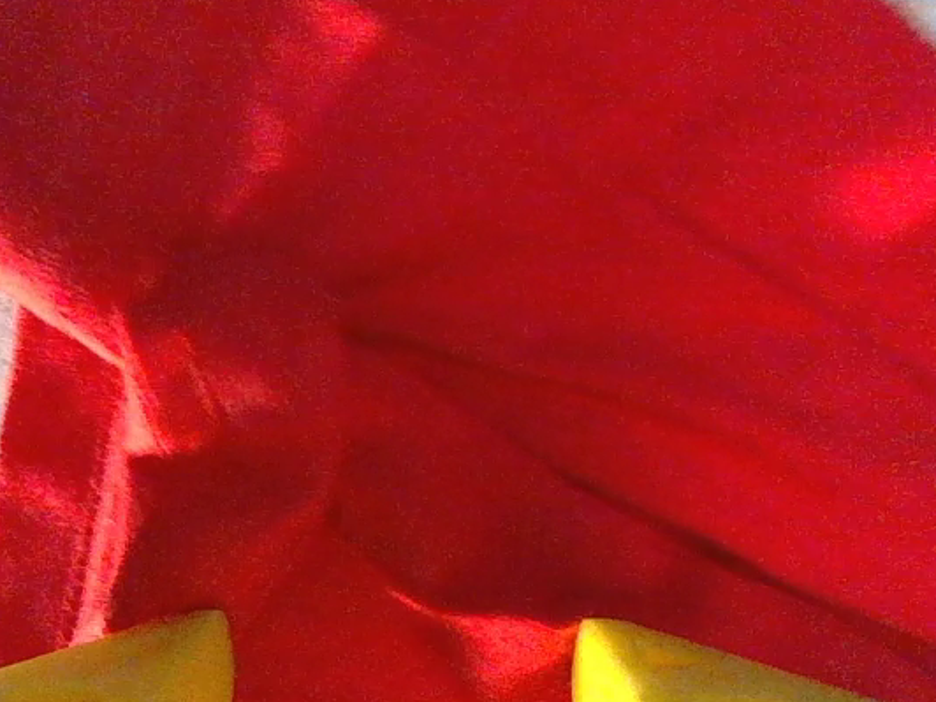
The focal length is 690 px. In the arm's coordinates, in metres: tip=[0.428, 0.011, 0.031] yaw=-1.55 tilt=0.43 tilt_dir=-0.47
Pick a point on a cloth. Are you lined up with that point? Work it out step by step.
Cloth: pixel (533, 245)
Spot straight below the gripper: (390, 629)
Gap right in the image ≈ 0.021 m
Gap up in the image ≈ 0.056 m
Image right, in the arm's axes = (cos(yaw), sin(yaw)) = (cos(-1.55), sin(-1.55)) = (0.021, -1.000)
Image up, in the arm's axes = (-sin(yaw), cos(yaw)) = (1.000, 0.021)
Move = gap right × image right + gap up × image up = 0.021 × (0.021, -1.000) + 0.056 × (1.000, 0.021) = (0.056, -0.020) m
Goal = tip + move = (0.428, 0.011) + (0.056, -0.020) = (0.484, -0.009) m
Length of the move = √(0.056² + (-0.020)²) = 0.059 m
Lined up (within 0.02 m)? 0.059 ≥ 0.02, so no
